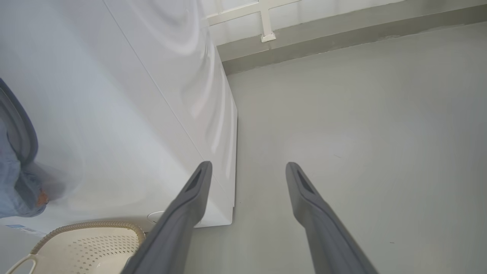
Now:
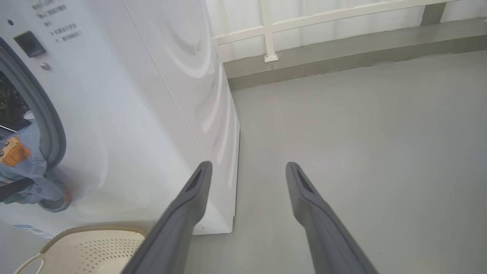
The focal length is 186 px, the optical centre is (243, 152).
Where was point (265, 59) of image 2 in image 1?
[262, 39]
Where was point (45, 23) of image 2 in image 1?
out of view
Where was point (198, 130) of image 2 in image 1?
[187, 115]
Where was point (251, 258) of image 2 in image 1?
[252, 250]
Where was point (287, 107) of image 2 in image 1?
[287, 90]
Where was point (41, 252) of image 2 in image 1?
[31, 252]
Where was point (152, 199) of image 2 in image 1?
[141, 194]
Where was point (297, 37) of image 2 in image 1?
[296, 14]
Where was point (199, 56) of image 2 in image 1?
[185, 30]
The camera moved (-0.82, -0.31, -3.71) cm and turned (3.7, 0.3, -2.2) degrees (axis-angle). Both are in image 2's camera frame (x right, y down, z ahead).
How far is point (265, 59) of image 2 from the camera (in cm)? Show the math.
In image 1: (262, 39)
Lens distortion: small
With the camera's turn undone = (262, 39) rotated by (-3.7, -0.3, 2.2) degrees = (264, 56)
Parallax in y = 56 - 59 = -3 px, too small to triangulate
Depth by eye: about 103.8 cm
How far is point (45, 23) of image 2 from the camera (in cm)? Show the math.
In image 1: out of view, so can't triangulate
Depth by eye: about 14.8 cm
